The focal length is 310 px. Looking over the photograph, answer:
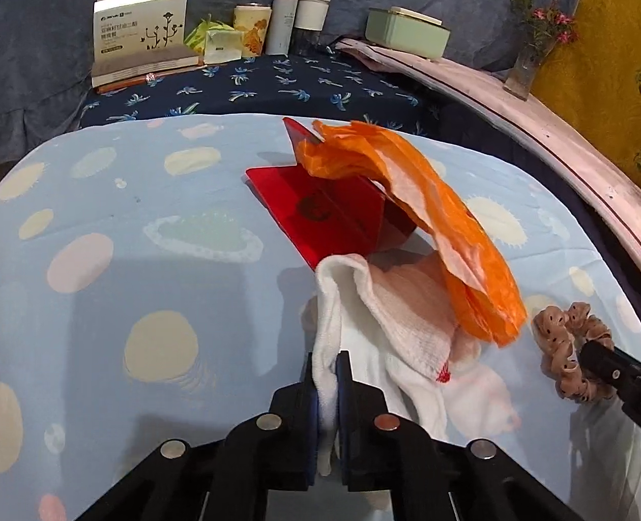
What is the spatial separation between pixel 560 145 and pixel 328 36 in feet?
2.170

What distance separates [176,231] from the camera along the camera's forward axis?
0.548ft

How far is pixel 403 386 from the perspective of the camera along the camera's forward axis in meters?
0.113

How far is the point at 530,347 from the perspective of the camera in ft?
0.495

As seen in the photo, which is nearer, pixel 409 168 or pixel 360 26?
pixel 409 168

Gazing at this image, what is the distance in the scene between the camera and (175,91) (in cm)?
40.5

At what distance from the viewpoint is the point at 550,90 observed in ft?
2.630

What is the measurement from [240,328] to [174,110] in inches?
14.10

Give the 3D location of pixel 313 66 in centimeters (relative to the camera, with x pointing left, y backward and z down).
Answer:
(2.0, -63.0, -45.5)

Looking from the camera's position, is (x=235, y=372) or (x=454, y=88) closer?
(x=235, y=372)

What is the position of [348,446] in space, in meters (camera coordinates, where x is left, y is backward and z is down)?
(-0.007, -0.067, 0.046)

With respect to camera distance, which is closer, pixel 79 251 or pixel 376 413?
pixel 376 413

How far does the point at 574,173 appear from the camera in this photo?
35.4cm

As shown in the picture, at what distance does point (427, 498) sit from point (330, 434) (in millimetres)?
52

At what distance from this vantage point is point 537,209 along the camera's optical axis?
27.8 centimetres

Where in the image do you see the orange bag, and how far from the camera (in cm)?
[429, 220], 10.6 cm

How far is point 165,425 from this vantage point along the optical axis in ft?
0.318

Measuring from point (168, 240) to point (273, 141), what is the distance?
138mm
